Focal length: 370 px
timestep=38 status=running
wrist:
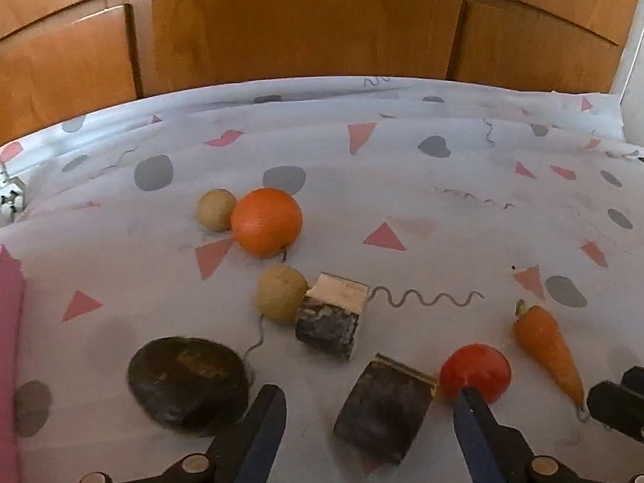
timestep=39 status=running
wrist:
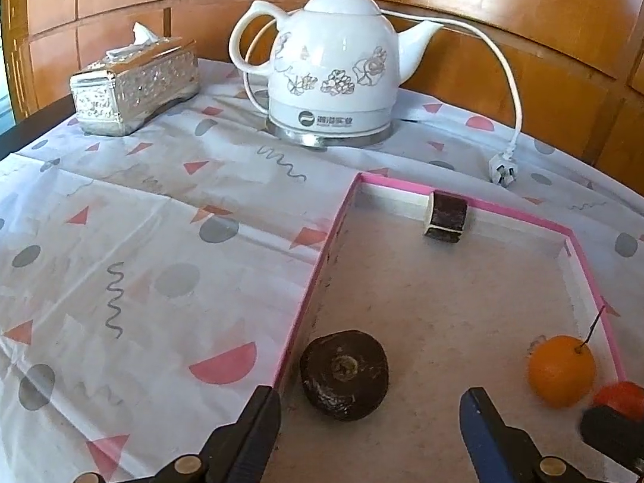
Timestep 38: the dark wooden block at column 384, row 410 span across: 26 mm
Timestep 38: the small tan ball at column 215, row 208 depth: 200 mm
